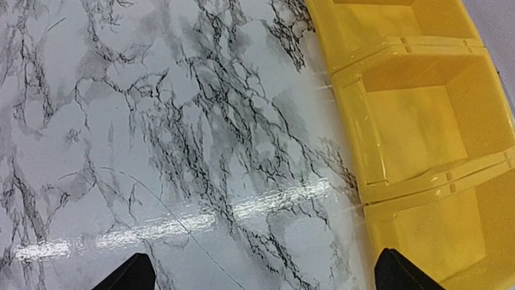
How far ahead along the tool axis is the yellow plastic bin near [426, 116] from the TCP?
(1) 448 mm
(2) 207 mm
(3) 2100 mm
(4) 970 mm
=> 2
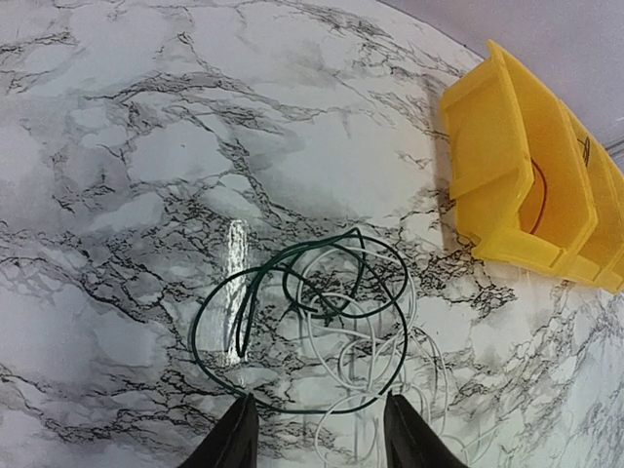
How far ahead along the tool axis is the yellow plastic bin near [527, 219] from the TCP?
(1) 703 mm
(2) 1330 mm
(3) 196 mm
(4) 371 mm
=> 3
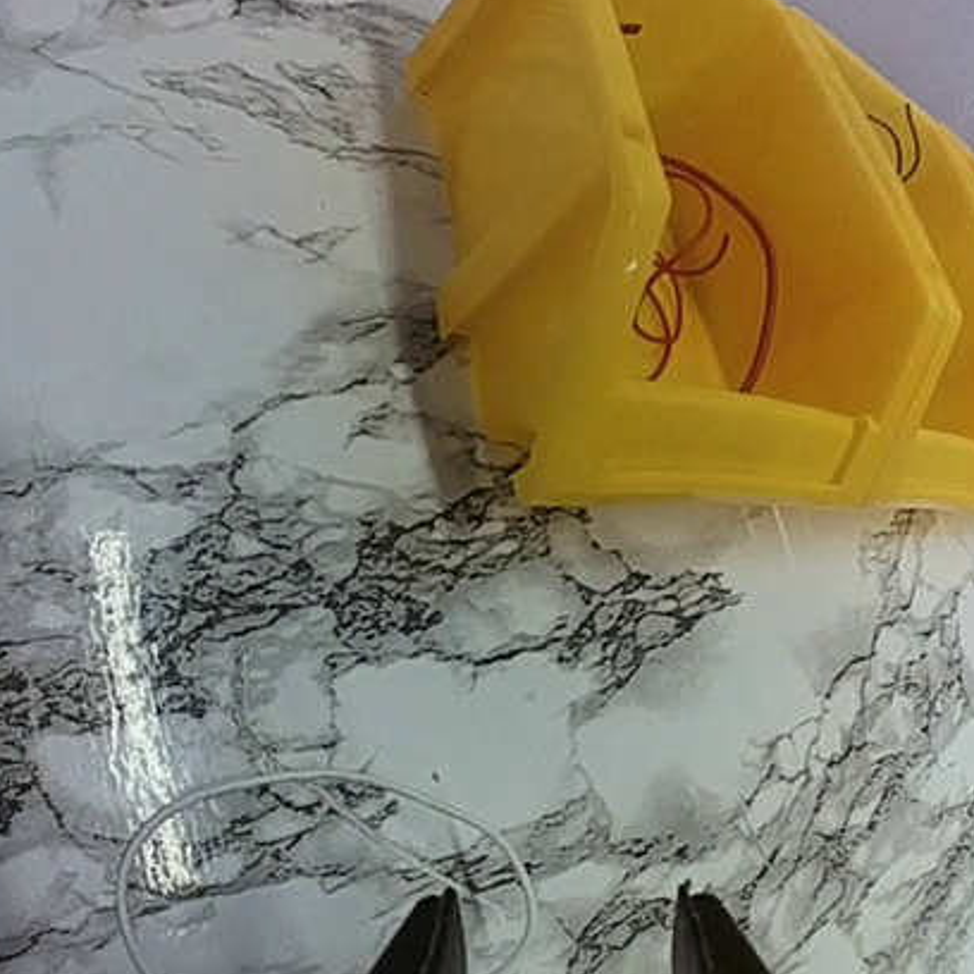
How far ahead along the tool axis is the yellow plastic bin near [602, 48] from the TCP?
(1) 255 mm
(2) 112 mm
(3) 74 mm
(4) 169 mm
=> 2
